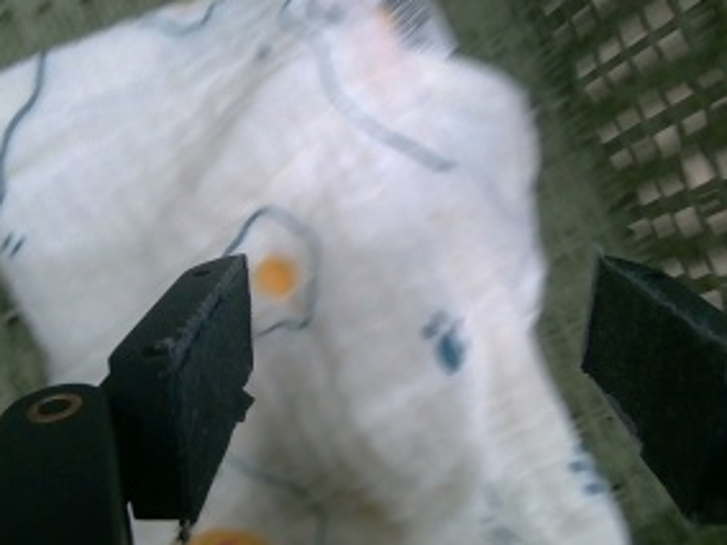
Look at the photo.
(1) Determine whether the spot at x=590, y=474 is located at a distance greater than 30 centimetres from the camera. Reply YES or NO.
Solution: NO.
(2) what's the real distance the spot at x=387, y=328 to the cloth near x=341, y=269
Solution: 1.7 centimetres.
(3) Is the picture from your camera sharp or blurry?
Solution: Somewhat blurry
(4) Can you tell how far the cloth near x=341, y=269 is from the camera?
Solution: 12.9 centimetres.
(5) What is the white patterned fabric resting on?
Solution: A green surface with rows of openings
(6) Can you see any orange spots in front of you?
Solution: Yes, there is a round orange spot in view.
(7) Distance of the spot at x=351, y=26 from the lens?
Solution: 12.9 centimetres.
